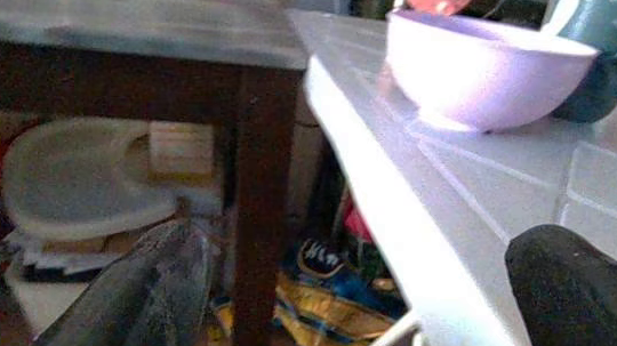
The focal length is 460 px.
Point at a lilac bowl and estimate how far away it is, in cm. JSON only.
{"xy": [486, 63], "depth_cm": 26.8}
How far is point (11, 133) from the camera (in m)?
0.988
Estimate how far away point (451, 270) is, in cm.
18.5
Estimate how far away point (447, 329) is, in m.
0.183
